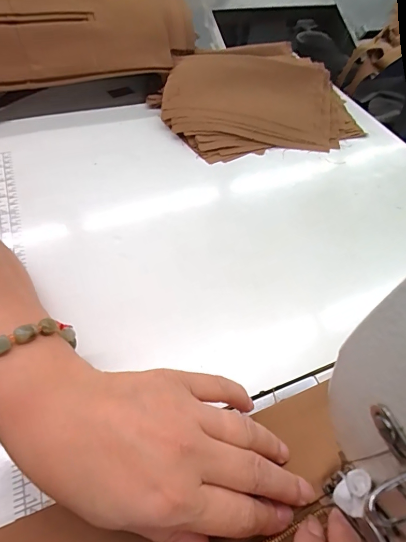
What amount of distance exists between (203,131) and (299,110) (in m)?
0.15

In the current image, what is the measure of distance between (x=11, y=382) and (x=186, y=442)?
9.8 centimetres

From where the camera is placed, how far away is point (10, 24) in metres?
0.40

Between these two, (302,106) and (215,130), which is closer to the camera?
(215,130)

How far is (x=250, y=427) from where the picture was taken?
0.650 feet

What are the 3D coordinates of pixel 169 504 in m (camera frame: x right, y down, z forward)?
(-0.016, 0.109, 0.162)

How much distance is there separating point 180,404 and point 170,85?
40.6 cm

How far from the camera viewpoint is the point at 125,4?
1.379ft

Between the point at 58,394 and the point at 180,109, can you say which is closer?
the point at 58,394

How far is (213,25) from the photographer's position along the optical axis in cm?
73.0

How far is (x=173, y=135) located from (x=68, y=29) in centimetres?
18.2

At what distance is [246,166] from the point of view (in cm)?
43.3

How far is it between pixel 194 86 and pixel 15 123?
0.752 ft

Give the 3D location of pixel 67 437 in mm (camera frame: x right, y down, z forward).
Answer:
(-69, 84, 175)

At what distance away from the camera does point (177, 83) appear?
0.44 m

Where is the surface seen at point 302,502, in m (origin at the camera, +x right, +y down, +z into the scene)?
(0.059, 0.137, 0.204)

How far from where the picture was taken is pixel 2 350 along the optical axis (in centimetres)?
19.2

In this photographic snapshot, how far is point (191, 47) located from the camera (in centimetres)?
49.2

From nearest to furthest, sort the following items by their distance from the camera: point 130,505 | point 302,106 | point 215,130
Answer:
1. point 130,505
2. point 215,130
3. point 302,106

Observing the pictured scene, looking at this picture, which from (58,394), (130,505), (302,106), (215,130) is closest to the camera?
(130,505)

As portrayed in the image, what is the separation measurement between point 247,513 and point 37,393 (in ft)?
0.41

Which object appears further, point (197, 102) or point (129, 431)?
point (197, 102)

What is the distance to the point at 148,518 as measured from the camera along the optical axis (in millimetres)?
161
